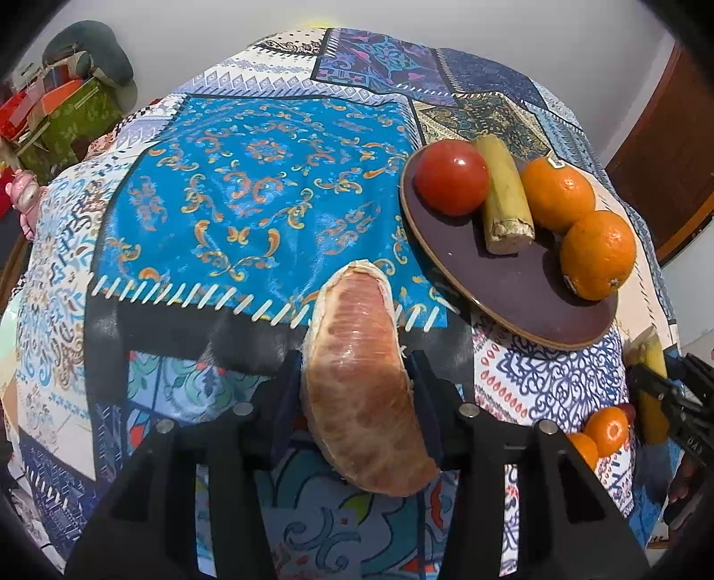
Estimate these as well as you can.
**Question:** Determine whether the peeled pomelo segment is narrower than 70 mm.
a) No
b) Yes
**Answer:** b)

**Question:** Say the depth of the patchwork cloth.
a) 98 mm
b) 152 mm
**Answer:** b)

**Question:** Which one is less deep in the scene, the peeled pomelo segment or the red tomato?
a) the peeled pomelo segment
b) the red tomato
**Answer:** a)

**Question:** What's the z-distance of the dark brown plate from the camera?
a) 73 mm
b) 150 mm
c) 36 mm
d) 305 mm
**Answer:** b)

